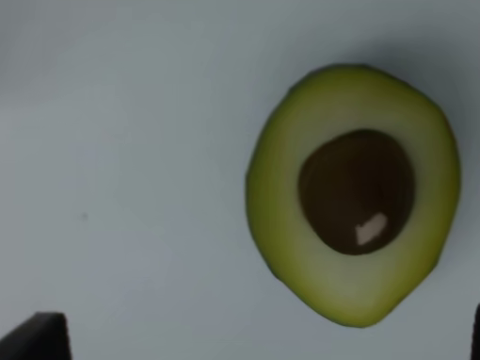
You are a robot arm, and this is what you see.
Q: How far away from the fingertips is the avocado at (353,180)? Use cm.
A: 6.8
